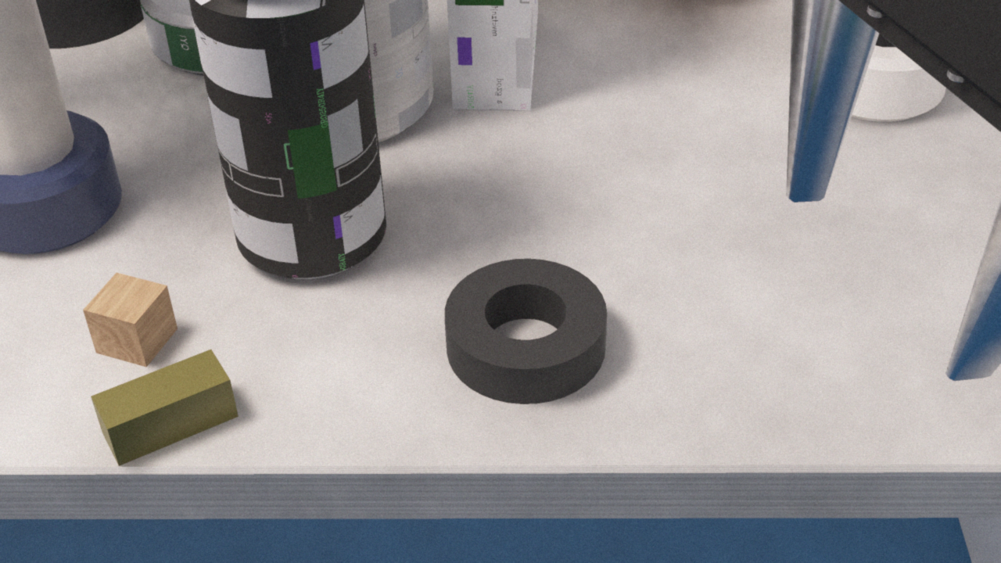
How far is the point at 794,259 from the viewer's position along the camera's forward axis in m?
0.58

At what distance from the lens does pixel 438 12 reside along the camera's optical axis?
740mm

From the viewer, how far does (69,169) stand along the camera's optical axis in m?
0.58

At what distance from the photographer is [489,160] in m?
0.64

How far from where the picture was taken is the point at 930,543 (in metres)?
1.48

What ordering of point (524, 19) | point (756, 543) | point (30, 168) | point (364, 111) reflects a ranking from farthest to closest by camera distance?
1. point (756, 543)
2. point (524, 19)
3. point (30, 168)
4. point (364, 111)

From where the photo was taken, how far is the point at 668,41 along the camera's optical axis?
712mm

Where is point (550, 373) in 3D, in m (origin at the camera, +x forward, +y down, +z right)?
(0.510, 0.034, 0.019)

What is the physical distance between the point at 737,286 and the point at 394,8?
0.19 meters

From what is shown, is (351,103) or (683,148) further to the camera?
(683,148)

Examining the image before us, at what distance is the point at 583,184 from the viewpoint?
622 mm

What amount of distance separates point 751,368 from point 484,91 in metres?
0.21

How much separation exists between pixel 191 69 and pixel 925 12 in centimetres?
47.4

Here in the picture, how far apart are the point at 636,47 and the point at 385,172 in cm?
16.3

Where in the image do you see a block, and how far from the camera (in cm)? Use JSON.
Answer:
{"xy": [165, 407], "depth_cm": 49.6}

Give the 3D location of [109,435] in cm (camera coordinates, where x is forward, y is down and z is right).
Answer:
(49.0, 5.6, -14.1)

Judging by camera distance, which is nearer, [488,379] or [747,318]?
[488,379]

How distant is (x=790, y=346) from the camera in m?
0.54
